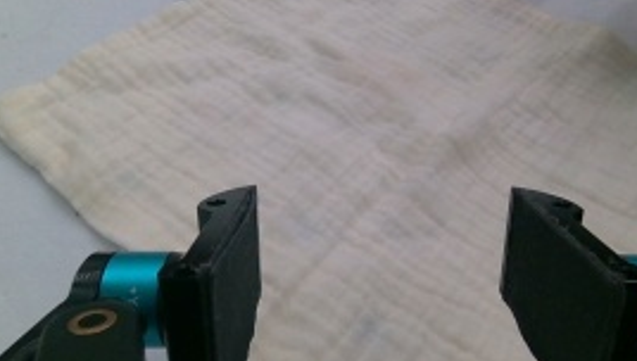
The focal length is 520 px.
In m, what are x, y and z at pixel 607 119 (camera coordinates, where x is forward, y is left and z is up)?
(0.268, -0.152, 0.032)

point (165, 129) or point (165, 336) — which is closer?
point (165, 336)

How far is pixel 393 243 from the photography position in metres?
0.204

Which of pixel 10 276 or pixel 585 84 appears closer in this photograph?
pixel 10 276

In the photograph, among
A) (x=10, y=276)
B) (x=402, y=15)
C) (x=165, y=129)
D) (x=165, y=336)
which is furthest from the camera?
(x=402, y=15)

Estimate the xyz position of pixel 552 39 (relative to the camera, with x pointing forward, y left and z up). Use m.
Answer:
(0.311, -0.142, 0.086)

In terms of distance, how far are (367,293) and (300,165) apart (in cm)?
6.6

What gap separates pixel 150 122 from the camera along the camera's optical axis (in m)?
0.234

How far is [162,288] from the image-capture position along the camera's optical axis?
0.073 m

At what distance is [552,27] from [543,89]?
67 mm

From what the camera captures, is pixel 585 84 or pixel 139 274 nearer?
pixel 139 274

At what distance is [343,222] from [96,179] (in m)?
0.101

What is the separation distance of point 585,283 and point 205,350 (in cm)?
5.7

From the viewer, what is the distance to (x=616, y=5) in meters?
0.346

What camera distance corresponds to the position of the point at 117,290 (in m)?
0.077

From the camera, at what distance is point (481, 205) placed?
0.222m

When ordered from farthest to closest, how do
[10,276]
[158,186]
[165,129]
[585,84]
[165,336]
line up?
1. [585,84]
2. [165,129]
3. [158,186]
4. [10,276]
5. [165,336]

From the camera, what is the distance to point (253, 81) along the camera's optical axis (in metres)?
0.258

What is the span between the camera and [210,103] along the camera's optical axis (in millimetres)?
246

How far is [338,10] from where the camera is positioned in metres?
0.307

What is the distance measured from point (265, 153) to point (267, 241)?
1.82 inches

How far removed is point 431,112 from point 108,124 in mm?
151

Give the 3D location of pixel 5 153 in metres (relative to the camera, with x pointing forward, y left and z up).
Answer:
(0.215, 0.128, 0.011)
